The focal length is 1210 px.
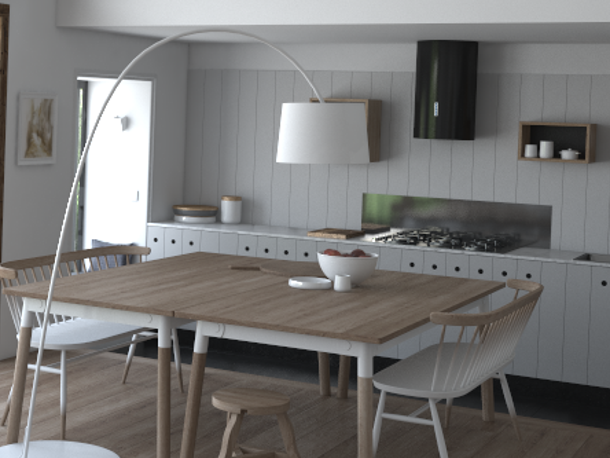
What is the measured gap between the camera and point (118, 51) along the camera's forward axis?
28.3 feet

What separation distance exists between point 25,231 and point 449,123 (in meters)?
2.96

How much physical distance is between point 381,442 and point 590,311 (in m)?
2.30

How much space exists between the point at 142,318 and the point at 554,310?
3.50m

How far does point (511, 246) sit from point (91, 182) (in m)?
3.18

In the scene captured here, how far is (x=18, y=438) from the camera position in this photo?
232 inches

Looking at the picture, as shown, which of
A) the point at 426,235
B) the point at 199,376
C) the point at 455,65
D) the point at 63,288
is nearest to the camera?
the point at 199,376

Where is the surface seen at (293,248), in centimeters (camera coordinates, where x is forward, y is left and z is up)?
(877, 9, -13)

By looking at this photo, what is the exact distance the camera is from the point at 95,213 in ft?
30.8

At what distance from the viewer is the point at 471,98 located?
8.51 metres

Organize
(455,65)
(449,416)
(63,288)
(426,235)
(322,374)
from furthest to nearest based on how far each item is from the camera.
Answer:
1. (426,235)
2. (455,65)
3. (322,374)
4. (449,416)
5. (63,288)

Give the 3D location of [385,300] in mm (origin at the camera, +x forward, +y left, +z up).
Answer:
(5967, -374, -335)

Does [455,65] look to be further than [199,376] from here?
Yes

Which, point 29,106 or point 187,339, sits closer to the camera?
point 29,106

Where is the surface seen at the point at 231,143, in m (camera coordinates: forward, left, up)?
(9.52, 0.57, 0.67)

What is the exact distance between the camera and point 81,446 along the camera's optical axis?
579 centimetres

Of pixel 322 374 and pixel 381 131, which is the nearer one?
pixel 322 374

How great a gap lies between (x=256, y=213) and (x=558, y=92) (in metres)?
2.42

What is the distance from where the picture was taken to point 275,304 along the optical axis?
5.66 m

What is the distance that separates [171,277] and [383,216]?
9.93 ft

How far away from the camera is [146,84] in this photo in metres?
9.14

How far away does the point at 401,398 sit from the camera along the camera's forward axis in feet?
23.9

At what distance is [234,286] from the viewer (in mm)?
6147
